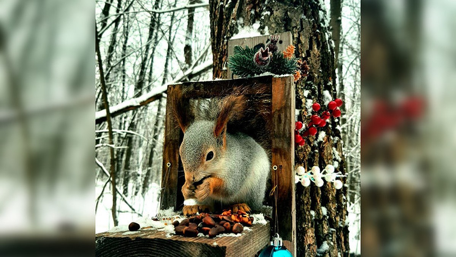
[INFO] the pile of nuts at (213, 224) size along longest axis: 11 centimeters
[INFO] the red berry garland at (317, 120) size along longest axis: 11 centimeters
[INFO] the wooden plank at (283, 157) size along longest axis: 29 centimeters
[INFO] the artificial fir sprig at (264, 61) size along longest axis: 13 centimeters
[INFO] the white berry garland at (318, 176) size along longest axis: 9 centimeters
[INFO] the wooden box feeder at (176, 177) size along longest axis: 42 centimeters
